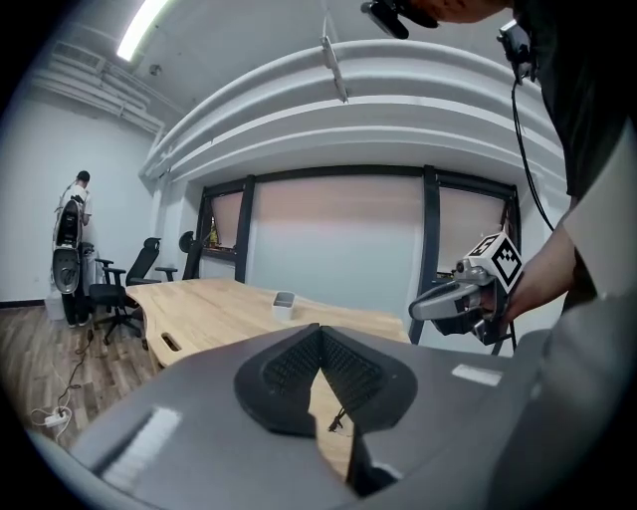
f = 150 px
Can you tell me whether the spot at (181, 256) or the spot at (264, 137) is closer to the camera?
Answer:
the spot at (264, 137)
Can you tell me whether the spot at (422, 236) or the spot at (248, 195) is closer to the camera?
Answer:
the spot at (422, 236)
Can you tell me whether the spot at (393, 328) or the spot at (391, 154) is closer to the camera?
Answer:
the spot at (393, 328)
